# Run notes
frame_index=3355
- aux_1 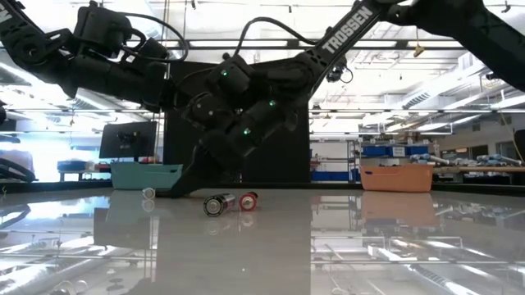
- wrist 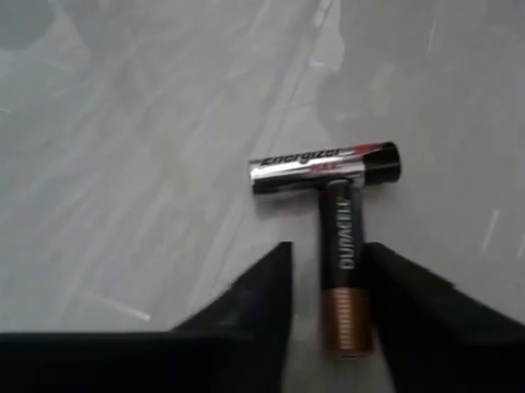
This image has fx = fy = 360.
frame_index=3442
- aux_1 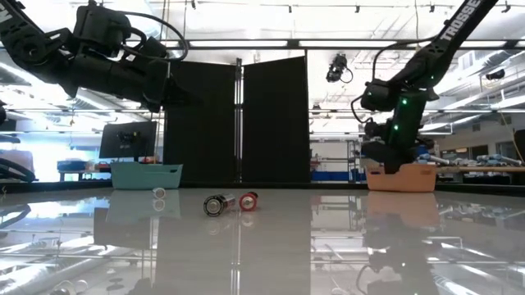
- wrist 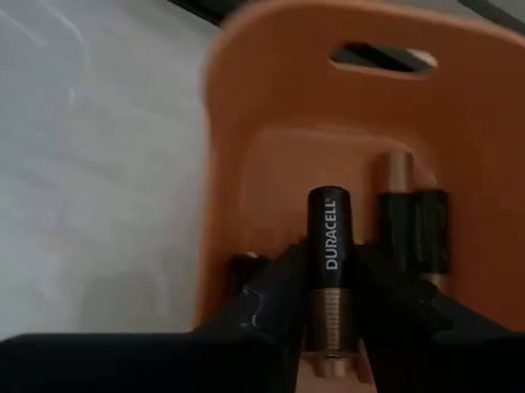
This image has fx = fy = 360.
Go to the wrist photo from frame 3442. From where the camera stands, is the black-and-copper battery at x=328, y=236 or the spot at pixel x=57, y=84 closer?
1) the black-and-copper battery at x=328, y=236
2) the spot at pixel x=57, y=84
1

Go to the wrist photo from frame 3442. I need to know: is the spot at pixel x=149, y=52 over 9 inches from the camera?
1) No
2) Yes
1

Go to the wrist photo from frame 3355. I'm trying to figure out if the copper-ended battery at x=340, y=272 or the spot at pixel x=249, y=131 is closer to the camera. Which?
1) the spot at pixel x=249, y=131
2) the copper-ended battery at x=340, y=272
2

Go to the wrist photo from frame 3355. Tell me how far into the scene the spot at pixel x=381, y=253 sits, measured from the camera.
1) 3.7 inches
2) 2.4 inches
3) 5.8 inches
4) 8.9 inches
1

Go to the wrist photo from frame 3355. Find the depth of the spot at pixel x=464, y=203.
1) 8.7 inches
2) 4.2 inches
2

